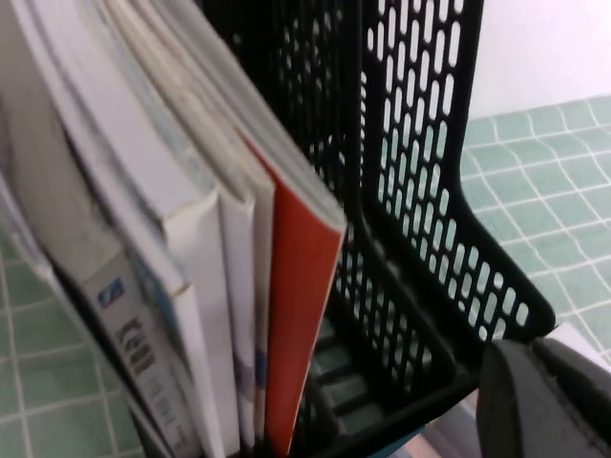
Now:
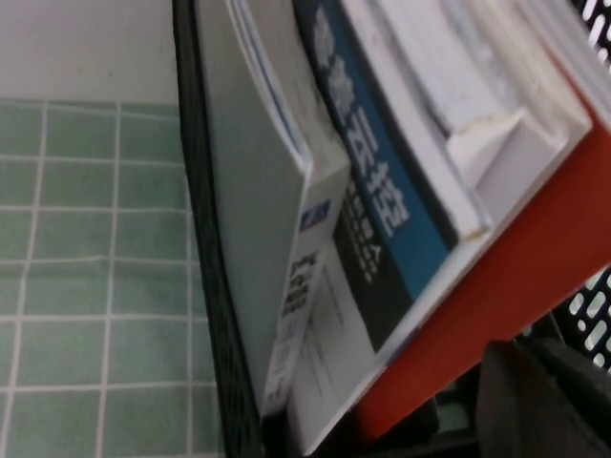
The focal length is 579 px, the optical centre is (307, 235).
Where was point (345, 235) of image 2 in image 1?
[145, 300]
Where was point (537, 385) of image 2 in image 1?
on the gripper
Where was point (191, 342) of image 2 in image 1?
[109, 416]
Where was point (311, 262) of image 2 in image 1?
[136, 326]
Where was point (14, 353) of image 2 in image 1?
out of view
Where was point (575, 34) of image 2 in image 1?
[262, 117]
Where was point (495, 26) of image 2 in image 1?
[197, 126]
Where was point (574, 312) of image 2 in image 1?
[449, 292]
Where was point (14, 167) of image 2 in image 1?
out of view
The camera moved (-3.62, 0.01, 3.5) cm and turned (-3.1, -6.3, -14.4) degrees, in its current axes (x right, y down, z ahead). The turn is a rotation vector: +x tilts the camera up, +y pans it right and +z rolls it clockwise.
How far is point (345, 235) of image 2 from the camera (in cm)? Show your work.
Same point in image 1: (145, 300)
Lens distortion: small
Corrected for the turn = (145, 300) rotated by (3.1, 6.3, 14.4) degrees = (205, 234)
Shift in x = 205 − 345 = -140 px
Pixels from centre = 205 − 307 = -102 px
Depth = (focal length × move right − pixels from centre × move ahead) ÷ shift = (579 × (-3.62) − (-102) × 3.5) ÷ (-140) = (-2095.98 − (-357)) ÷ (-140) = -1738.98 ÷ (-140) = 12.4 cm
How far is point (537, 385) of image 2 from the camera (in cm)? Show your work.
Same point in image 1: it moves with the camera, so can't triangulate
Estimated depth ≈ 9.3 cm
